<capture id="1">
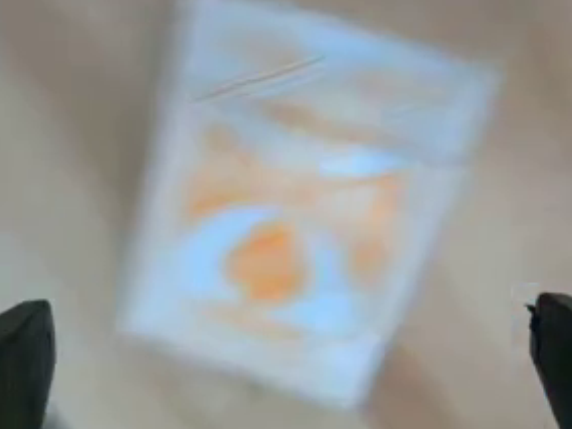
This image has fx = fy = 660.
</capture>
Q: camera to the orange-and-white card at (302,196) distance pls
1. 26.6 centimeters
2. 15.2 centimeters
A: 2.
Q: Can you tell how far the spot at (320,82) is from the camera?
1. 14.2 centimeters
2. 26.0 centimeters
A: 1.
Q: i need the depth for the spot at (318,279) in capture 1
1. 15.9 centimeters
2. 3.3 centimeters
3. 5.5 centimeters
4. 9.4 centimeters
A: 1.
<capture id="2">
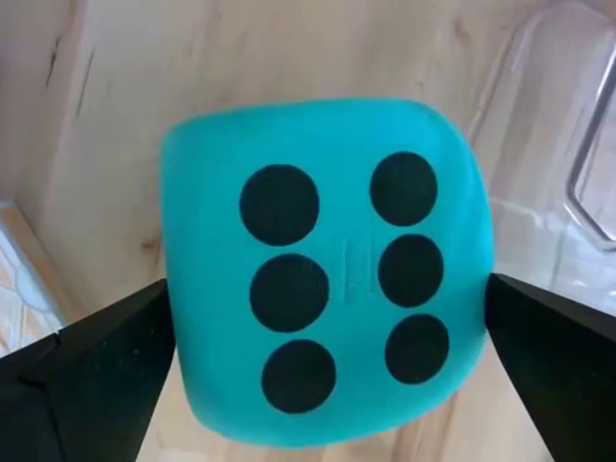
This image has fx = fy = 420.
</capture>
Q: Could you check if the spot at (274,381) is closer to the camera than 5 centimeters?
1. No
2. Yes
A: 1.
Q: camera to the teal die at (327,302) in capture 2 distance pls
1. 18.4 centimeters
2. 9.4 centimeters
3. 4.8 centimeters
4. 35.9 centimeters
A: 2.
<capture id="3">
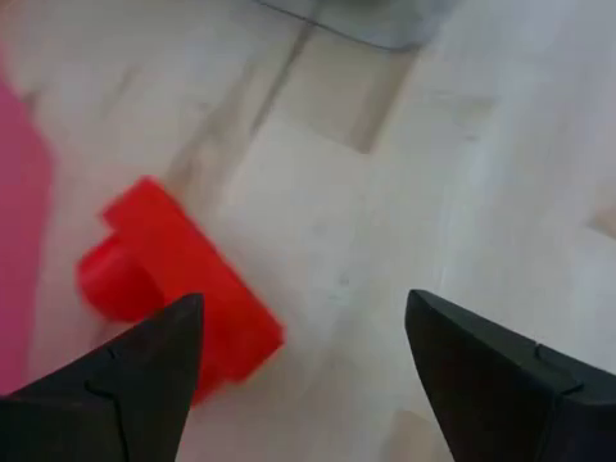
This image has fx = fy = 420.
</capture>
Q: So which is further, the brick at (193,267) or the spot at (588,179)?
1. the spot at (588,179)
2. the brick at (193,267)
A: 1.
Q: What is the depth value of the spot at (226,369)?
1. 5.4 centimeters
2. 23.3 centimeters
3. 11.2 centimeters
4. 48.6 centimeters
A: 3.
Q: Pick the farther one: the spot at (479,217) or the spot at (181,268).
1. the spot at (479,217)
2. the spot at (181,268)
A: 1.
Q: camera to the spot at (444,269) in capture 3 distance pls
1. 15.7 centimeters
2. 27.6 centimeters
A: 1.
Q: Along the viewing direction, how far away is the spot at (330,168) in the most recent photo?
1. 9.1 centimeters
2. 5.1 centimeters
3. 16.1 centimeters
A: 3.
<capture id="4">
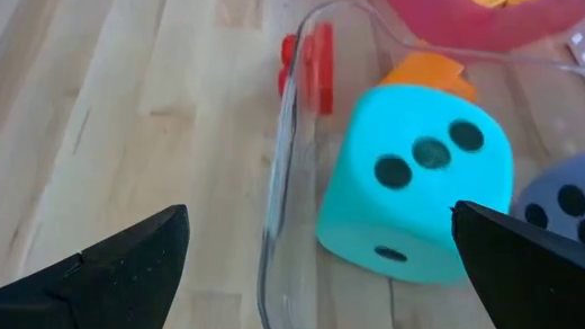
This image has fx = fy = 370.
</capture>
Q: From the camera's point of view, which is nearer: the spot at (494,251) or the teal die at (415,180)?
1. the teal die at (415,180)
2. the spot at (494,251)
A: 2.
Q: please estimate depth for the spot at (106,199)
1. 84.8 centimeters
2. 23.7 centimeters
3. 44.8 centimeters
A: 2.
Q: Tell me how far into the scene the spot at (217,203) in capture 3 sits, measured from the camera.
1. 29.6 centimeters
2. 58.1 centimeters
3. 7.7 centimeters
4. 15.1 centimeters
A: 4.
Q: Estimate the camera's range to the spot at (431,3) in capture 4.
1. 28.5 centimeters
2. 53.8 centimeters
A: 1.
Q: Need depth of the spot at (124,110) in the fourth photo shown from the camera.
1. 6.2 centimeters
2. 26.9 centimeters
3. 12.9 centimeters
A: 2.
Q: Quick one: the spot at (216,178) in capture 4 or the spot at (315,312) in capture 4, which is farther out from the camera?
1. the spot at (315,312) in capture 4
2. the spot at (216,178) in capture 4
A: 2.
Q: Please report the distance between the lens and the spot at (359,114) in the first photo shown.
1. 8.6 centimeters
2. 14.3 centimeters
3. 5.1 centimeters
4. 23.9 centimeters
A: 2.
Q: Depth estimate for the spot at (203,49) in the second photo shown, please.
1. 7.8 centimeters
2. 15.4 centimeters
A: 2.
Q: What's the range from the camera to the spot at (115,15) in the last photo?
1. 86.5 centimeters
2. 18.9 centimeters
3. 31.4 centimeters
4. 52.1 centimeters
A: 3.
